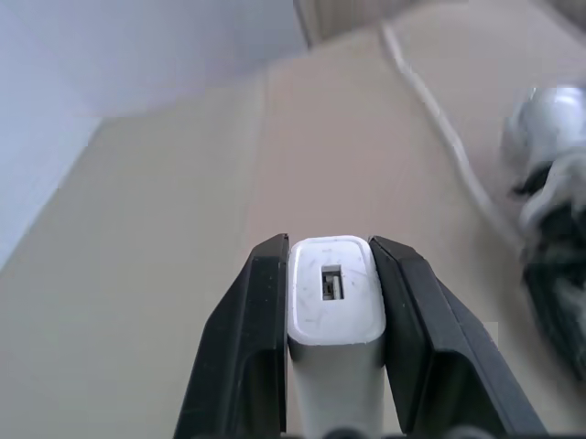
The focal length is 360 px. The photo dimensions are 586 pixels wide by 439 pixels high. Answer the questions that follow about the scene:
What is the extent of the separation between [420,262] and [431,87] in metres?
0.440

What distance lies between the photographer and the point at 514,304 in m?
0.242

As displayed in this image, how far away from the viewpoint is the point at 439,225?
12.10 inches

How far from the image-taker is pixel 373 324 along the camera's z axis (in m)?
0.071

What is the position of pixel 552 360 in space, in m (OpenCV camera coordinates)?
(0.156, 0.085, 0.214)

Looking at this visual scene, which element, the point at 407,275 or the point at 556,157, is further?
the point at 556,157

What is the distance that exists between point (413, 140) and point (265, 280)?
36.3cm

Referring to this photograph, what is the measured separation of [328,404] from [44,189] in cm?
65.0

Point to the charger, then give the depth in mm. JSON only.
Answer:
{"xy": [336, 302], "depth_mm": 75}

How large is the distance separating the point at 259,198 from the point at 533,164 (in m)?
0.269

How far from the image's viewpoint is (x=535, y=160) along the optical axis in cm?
24.0

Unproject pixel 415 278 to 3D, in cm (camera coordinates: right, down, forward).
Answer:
(2.4, 1.2, 7.2)

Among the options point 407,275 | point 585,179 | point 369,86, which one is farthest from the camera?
point 369,86

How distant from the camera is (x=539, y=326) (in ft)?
0.731

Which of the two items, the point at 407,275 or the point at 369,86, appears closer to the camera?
the point at 407,275

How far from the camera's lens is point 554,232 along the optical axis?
0.222 m

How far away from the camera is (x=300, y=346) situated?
70 millimetres

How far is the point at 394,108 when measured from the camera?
0.450 metres
